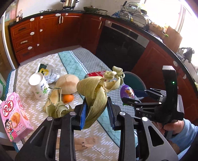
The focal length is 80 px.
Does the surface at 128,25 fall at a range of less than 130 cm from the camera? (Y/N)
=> Y
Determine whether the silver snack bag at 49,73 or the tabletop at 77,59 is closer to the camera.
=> silver snack bag
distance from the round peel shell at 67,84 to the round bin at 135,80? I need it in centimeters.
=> 51.0
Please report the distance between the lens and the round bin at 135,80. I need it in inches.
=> 21.7
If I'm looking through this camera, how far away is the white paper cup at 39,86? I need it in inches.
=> 6.9
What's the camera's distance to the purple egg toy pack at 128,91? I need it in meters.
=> 0.191
